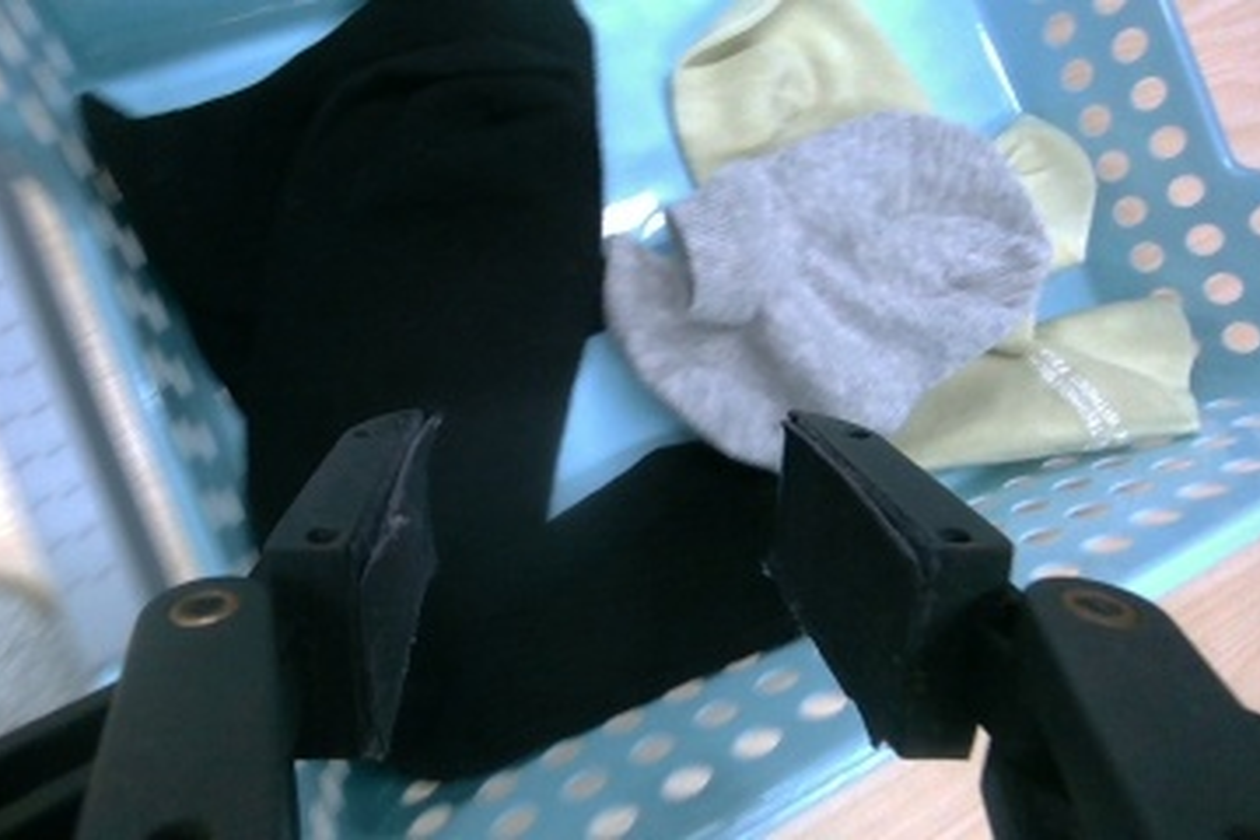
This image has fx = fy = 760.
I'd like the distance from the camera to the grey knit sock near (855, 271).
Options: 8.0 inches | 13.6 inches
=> 8.0 inches
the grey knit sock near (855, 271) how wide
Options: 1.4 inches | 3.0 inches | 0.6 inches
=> 3.0 inches
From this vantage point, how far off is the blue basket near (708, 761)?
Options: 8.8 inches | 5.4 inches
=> 5.4 inches
